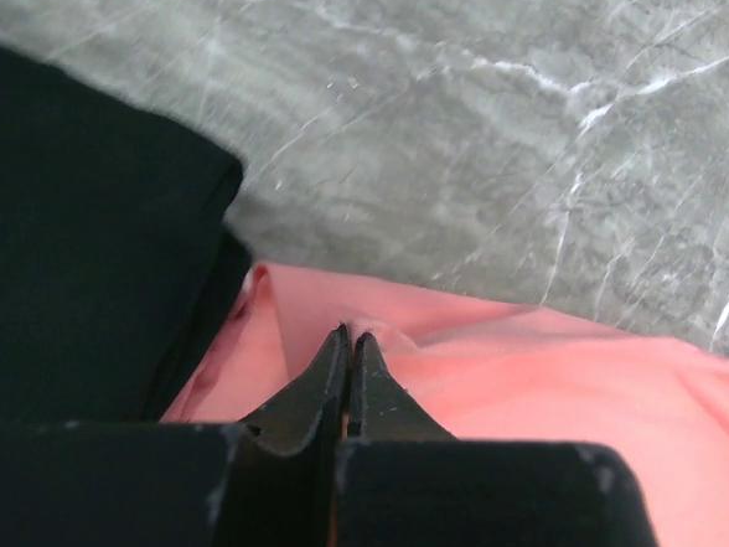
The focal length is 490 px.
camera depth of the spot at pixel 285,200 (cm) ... 20
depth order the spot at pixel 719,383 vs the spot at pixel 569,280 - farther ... spot at pixel 719,383
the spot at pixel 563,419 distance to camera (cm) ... 24
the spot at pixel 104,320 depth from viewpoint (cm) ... 11
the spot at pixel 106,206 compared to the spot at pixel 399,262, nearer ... spot at pixel 106,206
